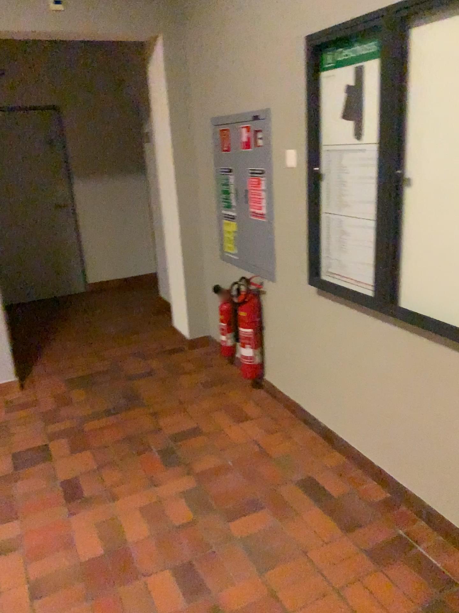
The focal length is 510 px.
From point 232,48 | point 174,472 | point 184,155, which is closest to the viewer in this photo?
point 174,472

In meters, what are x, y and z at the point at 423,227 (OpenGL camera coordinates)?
(0.71, 0.26, -1.86)

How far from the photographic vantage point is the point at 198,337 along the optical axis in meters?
4.15

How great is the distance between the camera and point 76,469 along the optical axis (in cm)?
264

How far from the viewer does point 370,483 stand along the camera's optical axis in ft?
7.85

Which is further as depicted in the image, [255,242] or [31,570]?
[255,242]

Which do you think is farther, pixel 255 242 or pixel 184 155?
pixel 184 155

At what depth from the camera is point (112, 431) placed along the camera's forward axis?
2.98 metres

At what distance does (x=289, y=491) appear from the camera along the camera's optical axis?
240 cm

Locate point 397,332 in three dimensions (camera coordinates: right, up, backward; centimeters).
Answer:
(70, -14, -210)

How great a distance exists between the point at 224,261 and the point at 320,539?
2.05 m

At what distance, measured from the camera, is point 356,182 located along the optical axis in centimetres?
216

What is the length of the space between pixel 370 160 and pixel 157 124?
2099 millimetres

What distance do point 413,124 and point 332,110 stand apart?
489 mm

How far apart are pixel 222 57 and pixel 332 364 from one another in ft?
6.47

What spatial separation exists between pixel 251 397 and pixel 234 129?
1697mm

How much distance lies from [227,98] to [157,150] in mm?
880

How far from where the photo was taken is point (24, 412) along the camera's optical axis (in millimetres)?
3271

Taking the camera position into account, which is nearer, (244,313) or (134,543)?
(134,543)

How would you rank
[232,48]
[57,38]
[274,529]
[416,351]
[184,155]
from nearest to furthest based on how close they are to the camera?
1. [416,351]
2. [274,529]
3. [232,48]
4. [57,38]
5. [184,155]

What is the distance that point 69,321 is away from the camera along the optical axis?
16.1ft

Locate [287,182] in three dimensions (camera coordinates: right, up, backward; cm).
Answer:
(31, 62, -269)

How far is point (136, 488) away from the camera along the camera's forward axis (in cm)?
247
